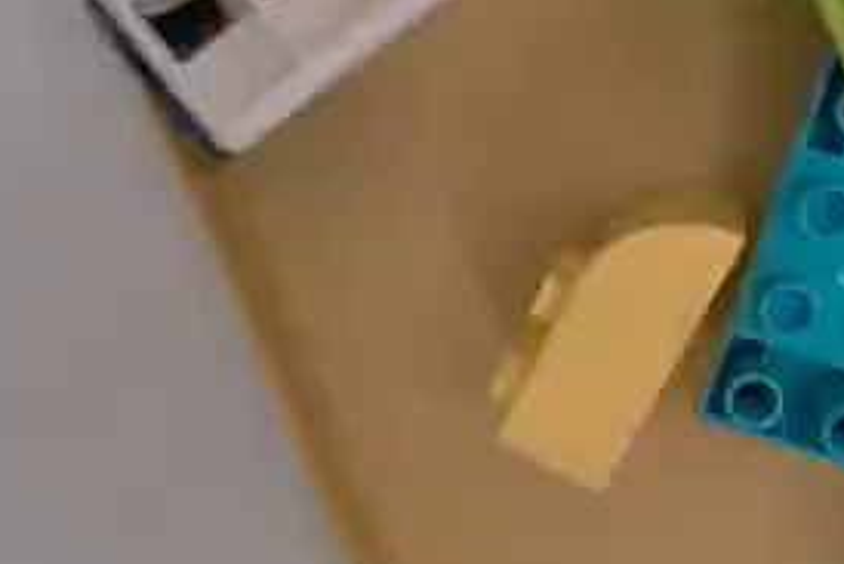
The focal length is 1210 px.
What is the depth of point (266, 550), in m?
0.260
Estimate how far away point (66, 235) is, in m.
0.248
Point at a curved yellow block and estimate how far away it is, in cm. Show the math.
Position in the image: (620, 306)
Edges: (542, 281), (678, 360)
Size in the image = √((678 − 542)² + (360 − 281)²) = 157 px
Real size ≈ 2.6 cm
Distance from the camera = focal length × real size ÷ size in the image = 1210 × 2.6 ÷ 157 = 20.0 cm
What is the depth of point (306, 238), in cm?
23.2
